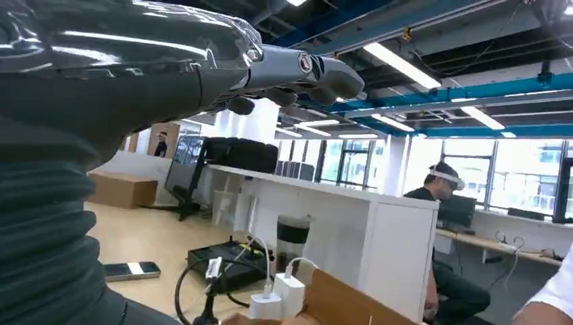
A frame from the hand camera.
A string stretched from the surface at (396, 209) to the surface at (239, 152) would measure 0.656 m.
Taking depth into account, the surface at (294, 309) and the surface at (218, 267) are 0.133 m apart.
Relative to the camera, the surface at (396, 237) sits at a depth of 0.530 m.
